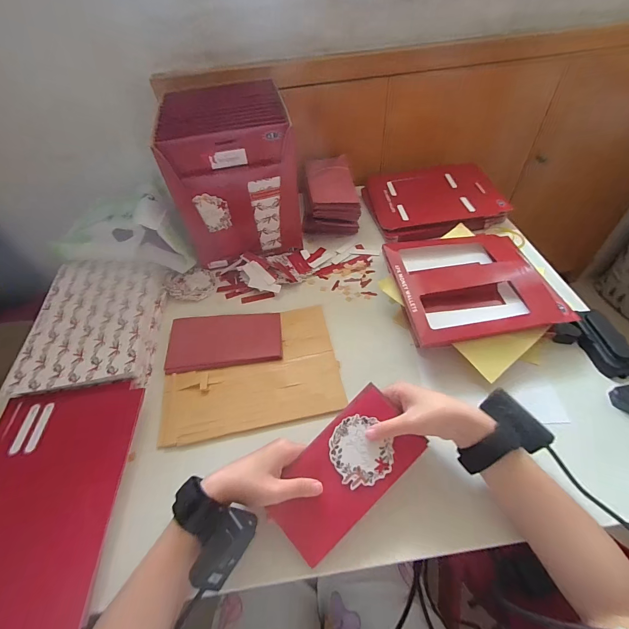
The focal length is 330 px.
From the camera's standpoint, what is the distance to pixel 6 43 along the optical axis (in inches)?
26.66

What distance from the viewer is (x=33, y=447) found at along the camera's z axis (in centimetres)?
41.8

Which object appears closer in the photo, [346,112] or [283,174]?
[283,174]

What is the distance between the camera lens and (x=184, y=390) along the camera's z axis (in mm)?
474

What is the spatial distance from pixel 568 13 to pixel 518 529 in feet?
3.269

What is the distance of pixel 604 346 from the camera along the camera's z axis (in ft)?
1.508

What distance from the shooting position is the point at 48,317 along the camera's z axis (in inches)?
20.92

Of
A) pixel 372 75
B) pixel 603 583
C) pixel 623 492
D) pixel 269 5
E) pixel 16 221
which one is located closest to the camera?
pixel 603 583

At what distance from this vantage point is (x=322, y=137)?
75.7 cm

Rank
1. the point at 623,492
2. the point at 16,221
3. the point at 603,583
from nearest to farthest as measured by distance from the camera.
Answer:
the point at 603,583, the point at 623,492, the point at 16,221

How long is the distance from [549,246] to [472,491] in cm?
118.2

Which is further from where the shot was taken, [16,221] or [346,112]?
[16,221]

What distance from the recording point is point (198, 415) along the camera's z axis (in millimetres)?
459

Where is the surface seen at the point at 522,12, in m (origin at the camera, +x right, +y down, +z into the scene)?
(0.438, -0.635, 0.689)

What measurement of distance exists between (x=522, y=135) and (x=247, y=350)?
0.865 meters

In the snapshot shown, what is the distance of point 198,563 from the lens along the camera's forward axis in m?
0.305

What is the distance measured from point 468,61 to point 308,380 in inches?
31.85

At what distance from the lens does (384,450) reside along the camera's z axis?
1.183 ft

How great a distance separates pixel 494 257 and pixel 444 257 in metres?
0.077

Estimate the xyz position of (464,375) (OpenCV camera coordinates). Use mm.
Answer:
(210, 85, 457)

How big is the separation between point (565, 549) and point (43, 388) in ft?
2.109

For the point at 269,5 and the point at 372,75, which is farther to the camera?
the point at 372,75

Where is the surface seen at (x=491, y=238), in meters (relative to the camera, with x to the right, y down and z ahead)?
(0.309, -0.133, 0.572)
